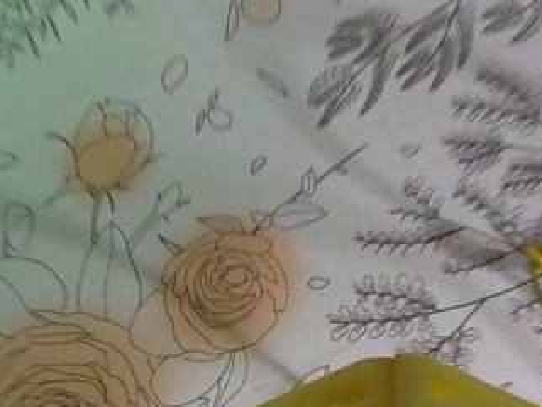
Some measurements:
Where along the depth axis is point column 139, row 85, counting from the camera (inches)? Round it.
Its depth is about 6 in.

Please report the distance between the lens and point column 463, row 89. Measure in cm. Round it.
16 cm or so.

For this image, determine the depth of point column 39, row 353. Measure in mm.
146 mm.

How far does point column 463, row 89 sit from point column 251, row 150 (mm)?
I get 54 mm.

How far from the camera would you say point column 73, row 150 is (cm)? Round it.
The depth is 15 cm.

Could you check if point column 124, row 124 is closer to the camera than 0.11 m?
no

